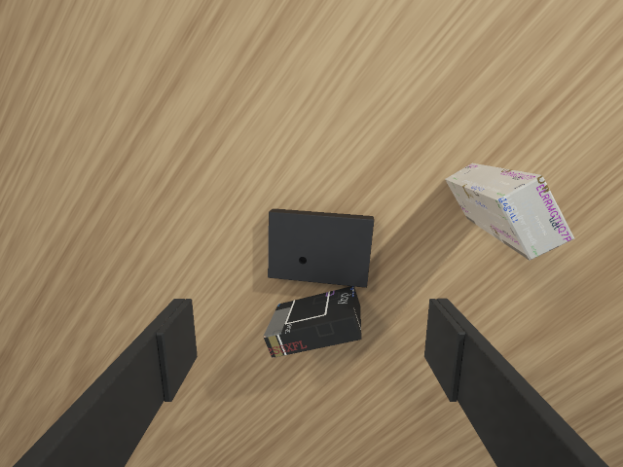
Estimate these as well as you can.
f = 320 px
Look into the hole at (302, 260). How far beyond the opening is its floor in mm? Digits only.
7
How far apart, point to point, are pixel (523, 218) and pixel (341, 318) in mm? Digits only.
121
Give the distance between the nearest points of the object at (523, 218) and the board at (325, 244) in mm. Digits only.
56
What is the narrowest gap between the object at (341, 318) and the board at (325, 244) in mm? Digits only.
4
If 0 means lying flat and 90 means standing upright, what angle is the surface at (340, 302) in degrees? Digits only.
90
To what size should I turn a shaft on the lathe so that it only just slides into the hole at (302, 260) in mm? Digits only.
6
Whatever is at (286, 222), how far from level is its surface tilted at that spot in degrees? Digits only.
0
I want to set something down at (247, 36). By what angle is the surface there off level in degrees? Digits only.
0
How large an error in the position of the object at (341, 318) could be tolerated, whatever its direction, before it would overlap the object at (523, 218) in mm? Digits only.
98
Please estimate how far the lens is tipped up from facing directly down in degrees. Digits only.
17
